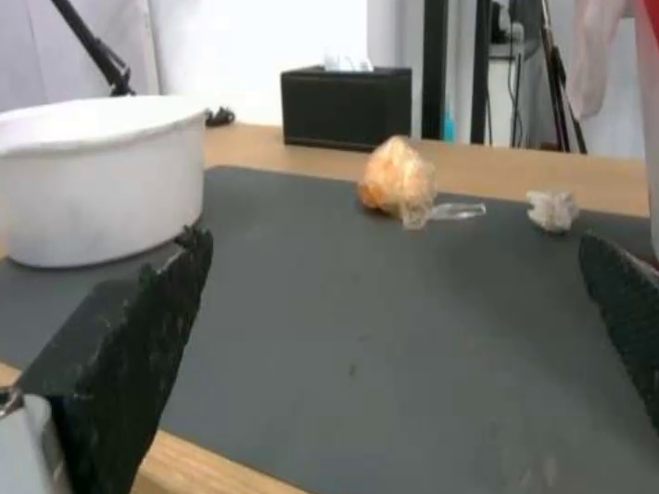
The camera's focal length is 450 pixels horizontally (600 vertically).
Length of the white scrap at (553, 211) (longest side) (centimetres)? 4.9 cm
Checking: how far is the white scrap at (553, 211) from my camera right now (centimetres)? 44.6 cm
